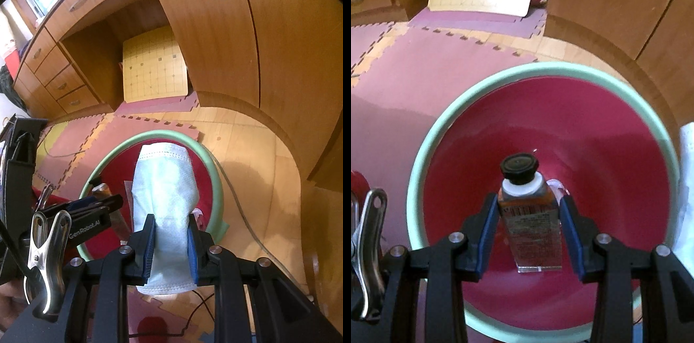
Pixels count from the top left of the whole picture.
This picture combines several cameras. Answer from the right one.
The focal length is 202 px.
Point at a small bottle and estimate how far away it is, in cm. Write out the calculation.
Position in the image: (528, 219)
Opposite edges: (501, 215), (558, 209)
Span in the image = √((558 - 501)² + (215 - 209)²) = 57 px
Actual span ≈ 3.3 cm
Distance = focal length × actual span / span in the image = 202 × 3.3 / 57 = 11.7 cm
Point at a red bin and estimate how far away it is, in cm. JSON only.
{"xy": [602, 137], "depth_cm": 22.6}
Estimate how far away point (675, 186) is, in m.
0.152
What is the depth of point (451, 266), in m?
0.061
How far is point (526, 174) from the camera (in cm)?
10.2
